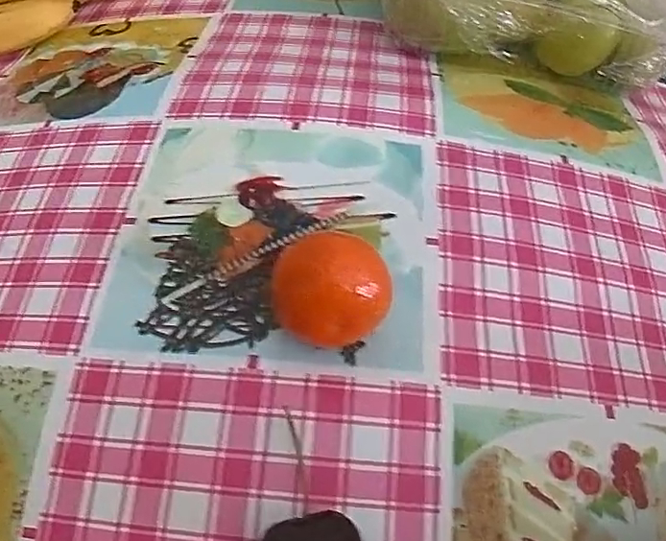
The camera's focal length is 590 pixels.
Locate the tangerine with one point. (333, 291)
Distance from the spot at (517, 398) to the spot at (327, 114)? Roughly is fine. about 0.16 metres
